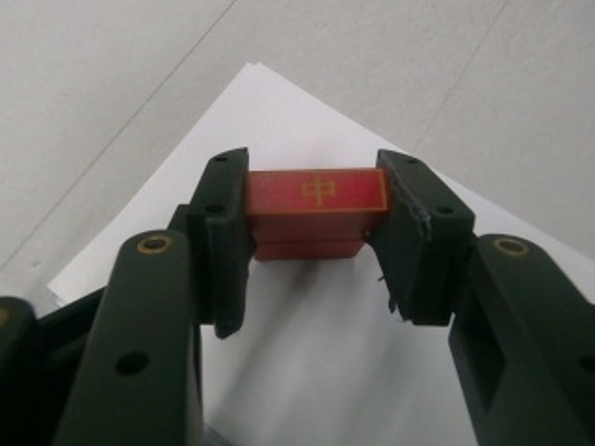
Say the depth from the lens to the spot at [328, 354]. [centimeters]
11.8 centimeters
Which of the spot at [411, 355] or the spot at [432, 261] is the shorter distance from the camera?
the spot at [432, 261]
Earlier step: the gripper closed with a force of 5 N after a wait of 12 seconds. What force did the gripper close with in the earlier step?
5 N
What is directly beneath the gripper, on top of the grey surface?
White paper
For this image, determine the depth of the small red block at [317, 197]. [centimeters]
9.8 centimeters
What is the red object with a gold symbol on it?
A small red box
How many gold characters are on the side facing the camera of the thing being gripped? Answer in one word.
One
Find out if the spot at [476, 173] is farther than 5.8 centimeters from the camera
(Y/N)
Y
